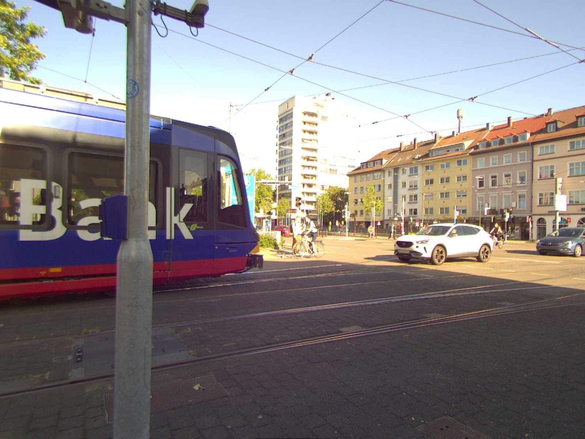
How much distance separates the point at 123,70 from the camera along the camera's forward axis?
158 cm

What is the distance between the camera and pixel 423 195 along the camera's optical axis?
7209cm

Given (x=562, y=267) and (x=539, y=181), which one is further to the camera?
(x=539, y=181)

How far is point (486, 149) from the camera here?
61.0m

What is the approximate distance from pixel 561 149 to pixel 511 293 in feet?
186

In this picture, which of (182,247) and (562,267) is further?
(562,267)

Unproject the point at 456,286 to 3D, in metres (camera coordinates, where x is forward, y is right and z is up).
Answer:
(7.89, 3.58, -1.41)

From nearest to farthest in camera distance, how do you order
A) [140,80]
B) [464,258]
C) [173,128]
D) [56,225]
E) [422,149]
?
[140,80] < [56,225] < [173,128] < [464,258] < [422,149]

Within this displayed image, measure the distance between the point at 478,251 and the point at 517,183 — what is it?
5094 centimetres

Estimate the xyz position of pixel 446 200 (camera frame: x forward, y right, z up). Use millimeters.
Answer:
(67477, 28829, 3381)

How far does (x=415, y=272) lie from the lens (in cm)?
1020

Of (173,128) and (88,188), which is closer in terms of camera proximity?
(88,188)

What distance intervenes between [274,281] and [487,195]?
205 feet

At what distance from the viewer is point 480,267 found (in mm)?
11480

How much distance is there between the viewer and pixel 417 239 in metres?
13.4

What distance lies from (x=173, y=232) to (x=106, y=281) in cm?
138

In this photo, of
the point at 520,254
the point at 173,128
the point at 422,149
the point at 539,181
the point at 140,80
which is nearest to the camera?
the point at 140,80

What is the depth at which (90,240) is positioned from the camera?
5.99 m

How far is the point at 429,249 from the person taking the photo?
13.2m

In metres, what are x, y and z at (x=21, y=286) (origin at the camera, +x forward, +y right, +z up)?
(5.42, -4.10, -0.97)

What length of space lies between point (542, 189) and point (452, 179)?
1527 cm

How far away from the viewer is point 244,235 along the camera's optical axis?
7.88 meters

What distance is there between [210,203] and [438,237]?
30.7 feet
